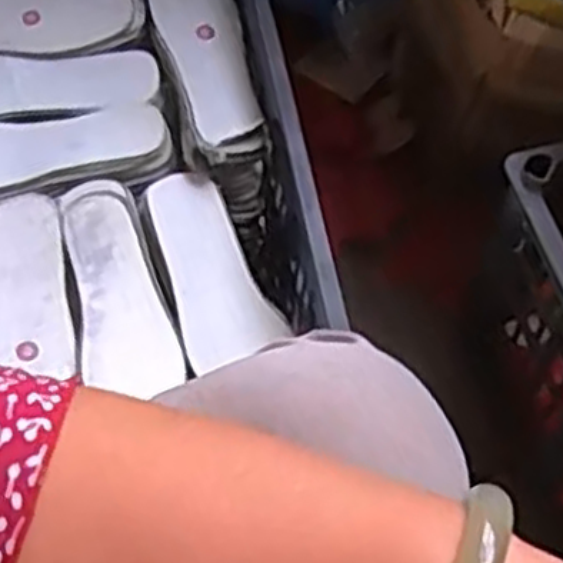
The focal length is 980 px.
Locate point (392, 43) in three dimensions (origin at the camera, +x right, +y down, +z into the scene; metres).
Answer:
(0.113, -0.243, 1.007)

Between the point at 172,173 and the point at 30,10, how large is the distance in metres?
0.202

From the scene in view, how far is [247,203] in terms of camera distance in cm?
78.8

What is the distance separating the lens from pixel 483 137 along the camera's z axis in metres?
0.874

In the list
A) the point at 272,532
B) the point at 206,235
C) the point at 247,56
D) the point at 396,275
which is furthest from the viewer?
the point at 396,275

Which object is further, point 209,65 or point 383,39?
point 383,39

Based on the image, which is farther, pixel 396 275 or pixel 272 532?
pixel 396 275

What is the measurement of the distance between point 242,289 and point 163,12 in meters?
0.276

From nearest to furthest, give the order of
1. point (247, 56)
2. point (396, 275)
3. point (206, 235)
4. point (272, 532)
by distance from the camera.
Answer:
point (272, 532), point (206, 235), point (247, 56), point (396, 275)

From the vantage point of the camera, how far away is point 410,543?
294 mm

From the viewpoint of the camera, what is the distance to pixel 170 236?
29.16 inches

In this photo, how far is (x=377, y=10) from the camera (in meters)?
0.985

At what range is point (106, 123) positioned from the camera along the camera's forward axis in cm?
78.7

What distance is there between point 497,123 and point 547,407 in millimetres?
250

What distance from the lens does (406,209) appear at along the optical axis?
3.111 feet

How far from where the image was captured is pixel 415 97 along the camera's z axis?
100.6cm

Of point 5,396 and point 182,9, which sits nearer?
point 5,396

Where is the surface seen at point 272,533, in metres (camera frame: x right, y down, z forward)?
(-0.003, 0.075, 0.294)

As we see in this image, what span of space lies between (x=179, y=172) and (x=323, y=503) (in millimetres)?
503

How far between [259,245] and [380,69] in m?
0.288

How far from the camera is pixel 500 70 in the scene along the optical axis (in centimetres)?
81.6

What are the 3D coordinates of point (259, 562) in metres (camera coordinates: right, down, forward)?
(-0.007, 0.083, 0.292)

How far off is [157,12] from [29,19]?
0.357ft
